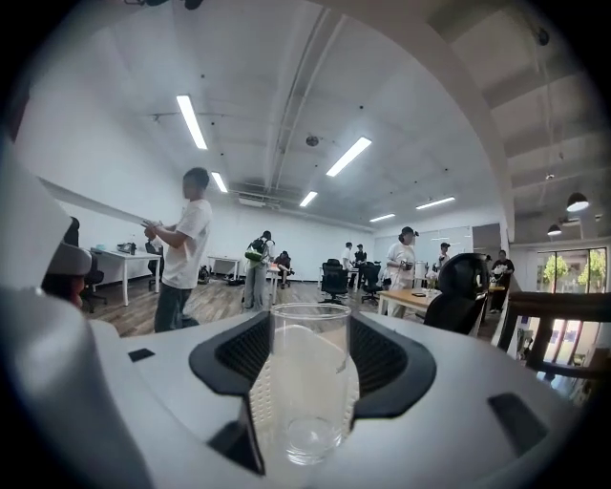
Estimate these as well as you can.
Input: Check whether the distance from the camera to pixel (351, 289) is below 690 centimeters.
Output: Yes.
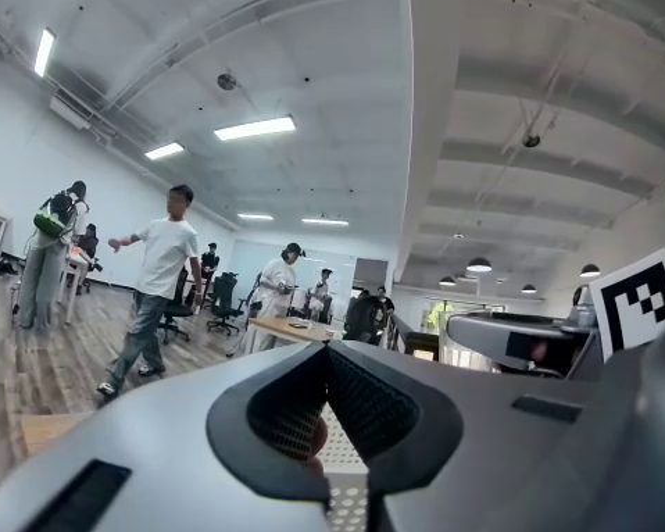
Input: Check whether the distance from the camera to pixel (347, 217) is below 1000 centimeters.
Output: Yes.
